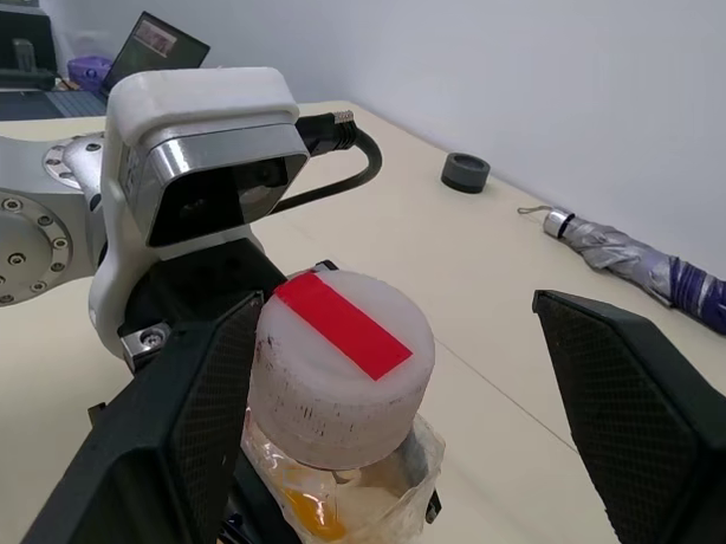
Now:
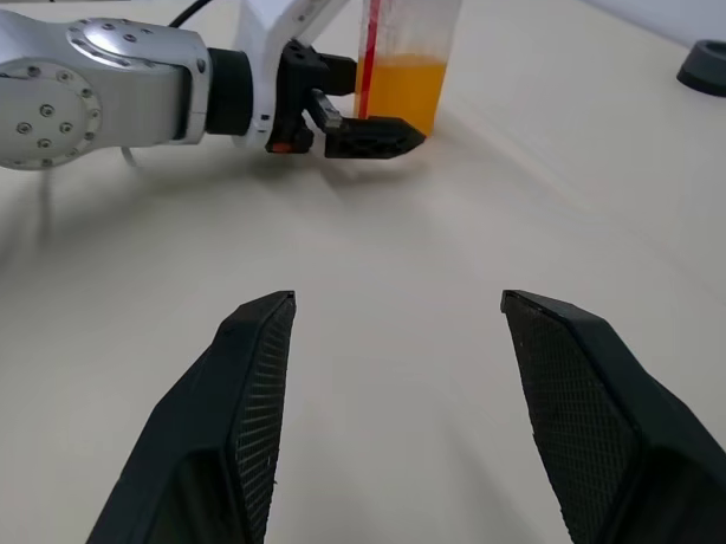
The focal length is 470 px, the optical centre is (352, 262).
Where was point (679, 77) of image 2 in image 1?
[442, 179]
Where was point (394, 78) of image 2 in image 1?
hidden
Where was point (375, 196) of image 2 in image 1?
hidden
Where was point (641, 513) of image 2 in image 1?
on the gripper
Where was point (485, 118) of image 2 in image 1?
[291, 218]
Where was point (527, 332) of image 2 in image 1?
on the gripper
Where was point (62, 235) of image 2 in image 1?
out of view
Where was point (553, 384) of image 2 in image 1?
on the gripper
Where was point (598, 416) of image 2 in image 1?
on the gripper
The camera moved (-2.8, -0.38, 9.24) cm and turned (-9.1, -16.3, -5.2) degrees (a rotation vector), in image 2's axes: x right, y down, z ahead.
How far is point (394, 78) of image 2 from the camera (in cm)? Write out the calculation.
In image 1: hidden, so can't triangulate
Depth by eye ~ 31.6 cm
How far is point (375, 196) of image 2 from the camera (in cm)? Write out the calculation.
In image 1: hidden, so can't triangulate
Depth by eye ~ 30.5 cm
